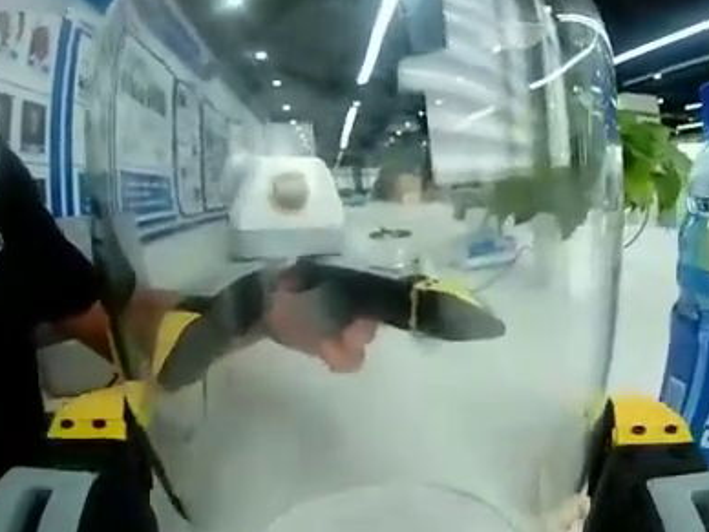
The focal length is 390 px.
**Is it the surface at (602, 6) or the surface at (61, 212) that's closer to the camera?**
surface at (61, 212)

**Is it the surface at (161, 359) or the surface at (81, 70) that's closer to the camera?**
surface at (161, 359)

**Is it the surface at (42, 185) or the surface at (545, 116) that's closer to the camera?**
surface at (545, 116)

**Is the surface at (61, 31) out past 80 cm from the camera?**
yes

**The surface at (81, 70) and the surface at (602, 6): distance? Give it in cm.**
414

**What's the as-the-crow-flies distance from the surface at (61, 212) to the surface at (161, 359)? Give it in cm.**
190

